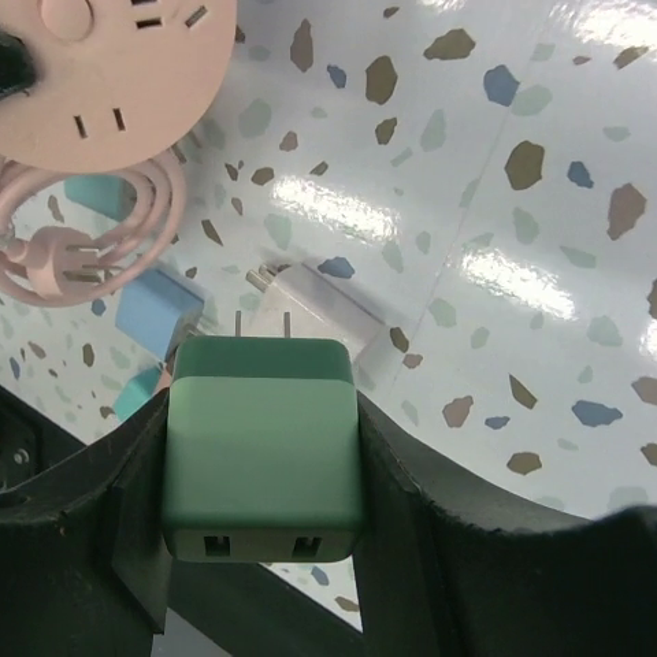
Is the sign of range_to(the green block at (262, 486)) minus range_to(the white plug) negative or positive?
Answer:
Negative
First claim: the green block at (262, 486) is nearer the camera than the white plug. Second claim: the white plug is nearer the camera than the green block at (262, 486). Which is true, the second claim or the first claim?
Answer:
The first claim
